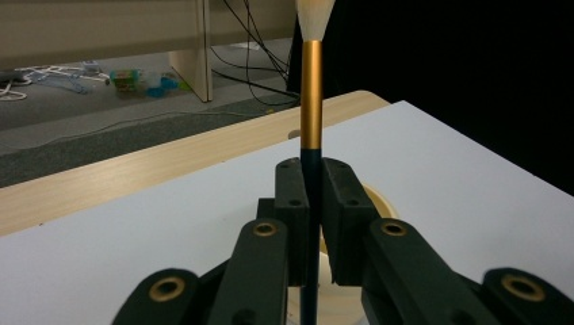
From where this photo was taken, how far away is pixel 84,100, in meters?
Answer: 1.635 meters
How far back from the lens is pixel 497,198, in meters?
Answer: 0.403 meters
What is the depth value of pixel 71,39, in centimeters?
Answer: 121.4 centimeters
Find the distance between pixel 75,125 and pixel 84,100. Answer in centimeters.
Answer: 23.7 centimeters
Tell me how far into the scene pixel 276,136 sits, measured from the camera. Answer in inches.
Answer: 19.1 inches
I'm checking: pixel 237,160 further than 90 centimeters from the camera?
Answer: no
